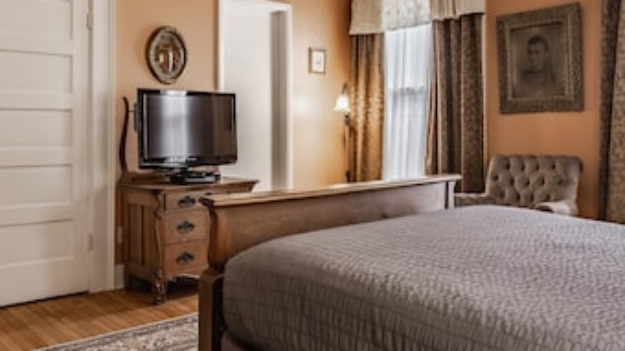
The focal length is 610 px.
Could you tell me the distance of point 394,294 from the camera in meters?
1.50

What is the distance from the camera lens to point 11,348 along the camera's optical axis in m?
3.19

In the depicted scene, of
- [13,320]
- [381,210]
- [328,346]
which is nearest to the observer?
[328,346]

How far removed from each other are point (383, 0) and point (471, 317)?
14.8ft

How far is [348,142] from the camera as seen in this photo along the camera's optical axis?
5.78 m

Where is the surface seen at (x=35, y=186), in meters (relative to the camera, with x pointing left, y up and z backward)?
(1.80, -0.07, -4.00)

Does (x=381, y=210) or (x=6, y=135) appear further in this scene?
(x=6, y=135)

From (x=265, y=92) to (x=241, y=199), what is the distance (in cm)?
365

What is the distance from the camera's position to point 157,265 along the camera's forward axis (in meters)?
3.99

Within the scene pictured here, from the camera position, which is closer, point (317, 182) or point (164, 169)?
point (164, 169)

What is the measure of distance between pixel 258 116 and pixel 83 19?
1.94 meters

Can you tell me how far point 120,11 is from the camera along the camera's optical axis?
14.0 ft

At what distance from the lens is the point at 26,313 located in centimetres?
380

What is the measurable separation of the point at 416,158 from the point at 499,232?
308 centimetres

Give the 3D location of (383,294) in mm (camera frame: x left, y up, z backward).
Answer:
(-177, -297, -1516)

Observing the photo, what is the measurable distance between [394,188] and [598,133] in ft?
6.77

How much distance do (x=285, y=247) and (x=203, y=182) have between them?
7.78 feet

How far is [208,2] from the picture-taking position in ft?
15.5

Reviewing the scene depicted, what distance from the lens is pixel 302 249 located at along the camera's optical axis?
185cm

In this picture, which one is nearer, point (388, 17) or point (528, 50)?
point (528, 50)

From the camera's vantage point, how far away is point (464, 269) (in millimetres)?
1657

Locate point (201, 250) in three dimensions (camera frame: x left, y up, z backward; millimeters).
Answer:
(758, -516, -4186)

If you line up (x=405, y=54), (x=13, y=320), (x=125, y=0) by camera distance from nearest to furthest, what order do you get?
(x=13, y=320)
(x=125, y=0)
(x=405, y=54)
